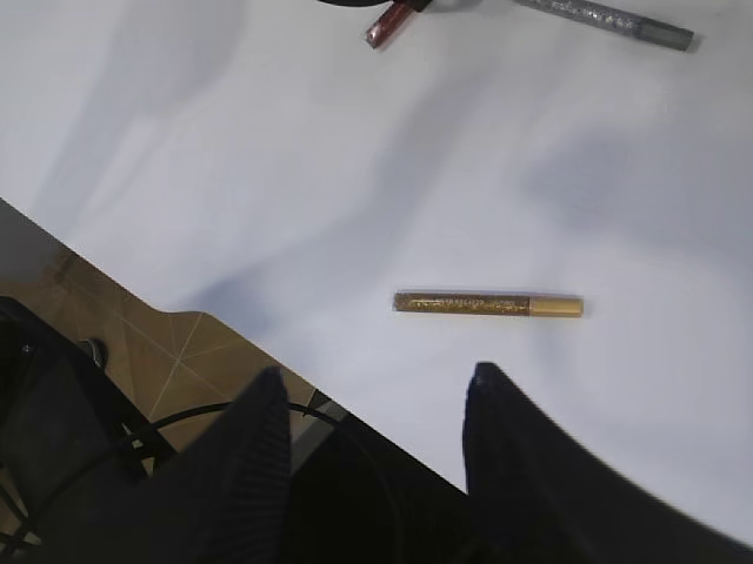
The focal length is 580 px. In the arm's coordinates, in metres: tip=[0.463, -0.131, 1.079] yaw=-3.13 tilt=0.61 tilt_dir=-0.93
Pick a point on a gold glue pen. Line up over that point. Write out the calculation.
Gold glue pen: at (488, 303)
Spot straight below the gripper: (526, 316)
Gap right in the picture ≈ -0.025 m
Gap up in the picture ≈ 0.008 m
Picture right, in the arm's axes = (cos(yaw), sin(yaw)) = (cos(-3.13), sin(-3.13)) = (-1.000, -0.012)
Picture up, in the arm's axes = (-sin(yaw), cos(yaw)) = (0.012, -1.000)
Move = gap right · picture right + gap up · picture up = -0.025 · (-1.000, -0.012) + 0.008 · (0.012, -1.000) = (0.025, -0.008) m
Target = tip + move = (0.463, -0.131) + (0.025, -0.008) = (0.488, -0.139) m
Distance to move = √(0.025² + (-0.008)²) = 0.026 m
Lined up to begin with (within 0.02 m)? 0.026 ≥ 0.02, so no
